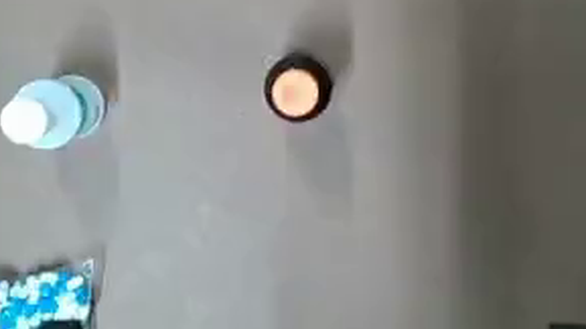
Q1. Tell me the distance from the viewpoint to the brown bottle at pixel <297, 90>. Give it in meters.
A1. Roughly 0.496 meters from the viewpoint.

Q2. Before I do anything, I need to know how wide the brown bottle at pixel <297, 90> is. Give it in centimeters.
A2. Somewhere near 4.4 centimeters.

